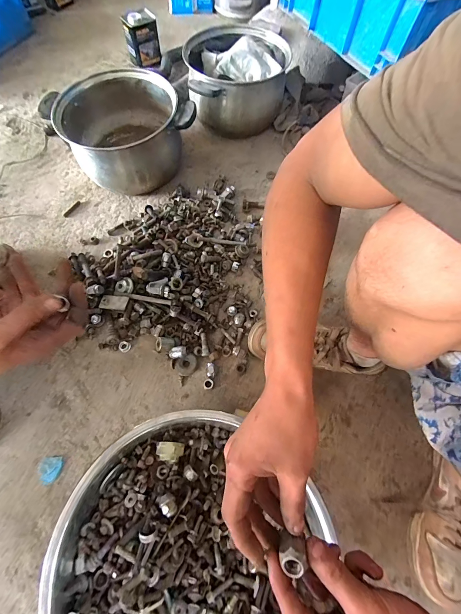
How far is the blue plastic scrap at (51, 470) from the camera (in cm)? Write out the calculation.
Edge pixels: (49, 456), (49, 485)
True span ≈ 4.9 cm
Apparent span = 485 - 456 = 29 px
Focal length ≈ 280 px
Depth = focal length * true span / apparent span = 280 * 4.9 / 29 = 47.3 cm
